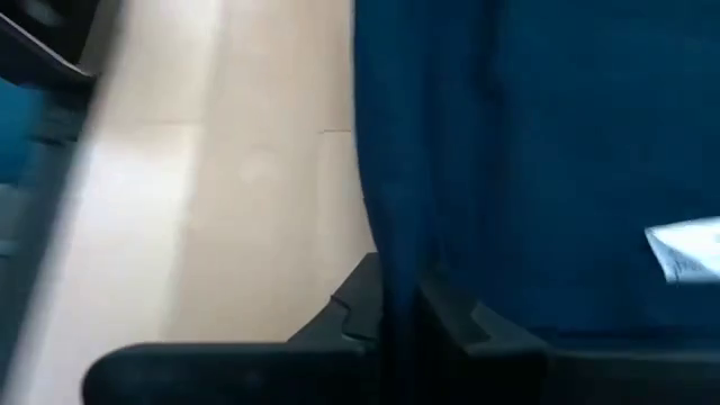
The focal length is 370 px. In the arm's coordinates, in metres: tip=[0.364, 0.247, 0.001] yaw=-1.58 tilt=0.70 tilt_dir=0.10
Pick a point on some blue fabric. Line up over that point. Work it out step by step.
Blue fabric: at (538, 102)
Going straight down, the gripper lands at: (397, 270)
Error right in the picture ≈ 0.052 m
Error up in the picture ≈ 0.058 m
Picture right, in the arm's axes = (cos(yaw), sin(yaw)) = (cos(-1.58), sin(-1.58)) = (-0.009, -1.000)
Picture up, in the arm's axes = (-sin(yaw), cos(yaw)) = (1.000, -0.009)
Move = error right · picture right + error up · picture up = 0.052 · (-0.009, -1.000) + 0.058 · (1.000, -0.009) = (0.058, -0.053) m
Goal = tip + move = (0.364, 0.247) + (0.058, -0.053) = (0.422, 0.194) m
Length of the move = √(0.058² + (-0.053)²) = 0.079 m
Lined up to begin with (within 0.02 m)? 0.079 ≥ 0.02, so no
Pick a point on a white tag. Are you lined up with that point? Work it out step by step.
White tag: at (683, 242)
Going straight down, the gripper lands at: (397, 270)
Error right in the picture ≈ 0.091 m
Error up in the picture ≈ 0.008 m
Picture right, in the arm's axes = (cos(yaw), sin(yaw)) = (cos(-1.58), sin(-1.58)) = (-0.009, -1.000)
Picture up, in the arm's axes = (-sin(yaw), cos(yaw)) = (1.000, -0.009)
Move = error right · picture right + error up · picture up = 0.091 · (-0.009, -1.000) + 0.008 · (1.000, -0.009) = (0.007, -0.091) m
Goal = tip + move = (0.364, 0.247) + (0.007, -0.091) = (0.371, 0.156) m
Length of the move = √(0.007² + (-0.091)²) = 0.091 m
Lined up (within 0.02 m)? 0.091 ≥ 0.02, so no
